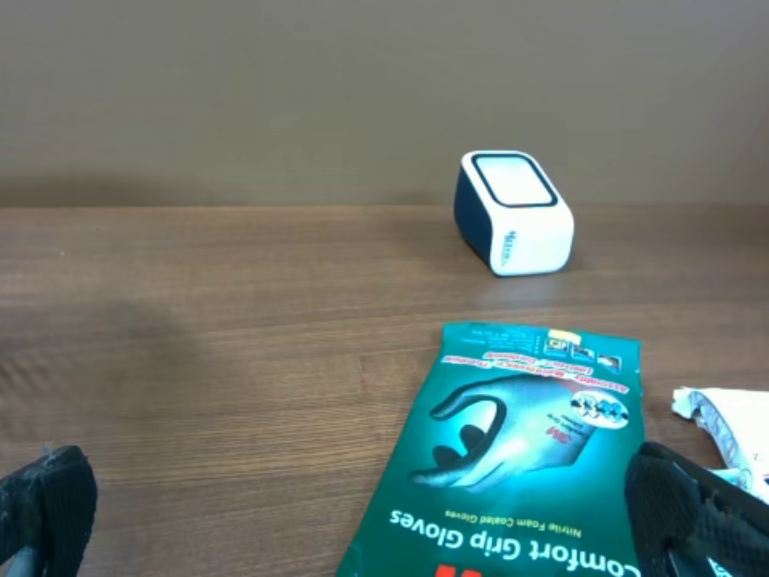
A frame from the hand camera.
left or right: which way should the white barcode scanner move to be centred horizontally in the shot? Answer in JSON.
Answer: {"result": "left"}
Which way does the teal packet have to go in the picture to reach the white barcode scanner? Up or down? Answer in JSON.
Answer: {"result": "up"}
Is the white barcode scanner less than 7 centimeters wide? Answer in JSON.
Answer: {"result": false}
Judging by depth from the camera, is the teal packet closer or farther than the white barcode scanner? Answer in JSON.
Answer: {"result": "closer"}
